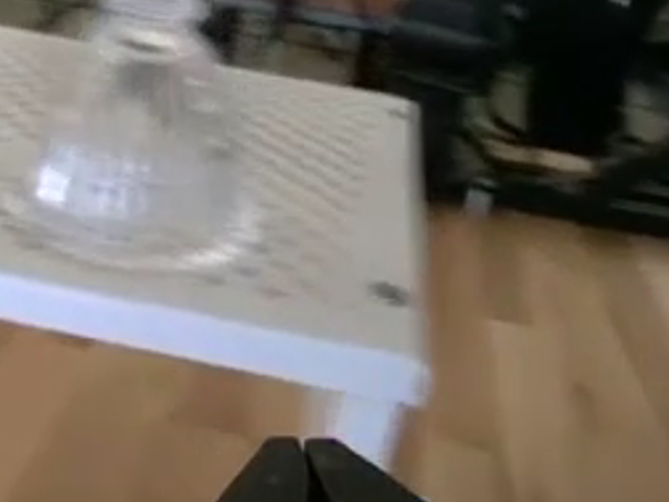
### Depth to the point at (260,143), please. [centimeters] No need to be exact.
34

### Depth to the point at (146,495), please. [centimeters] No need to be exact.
37

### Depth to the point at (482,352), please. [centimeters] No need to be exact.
56

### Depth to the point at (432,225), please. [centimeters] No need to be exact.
73

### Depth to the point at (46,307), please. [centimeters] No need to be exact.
22

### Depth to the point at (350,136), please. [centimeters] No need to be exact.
37

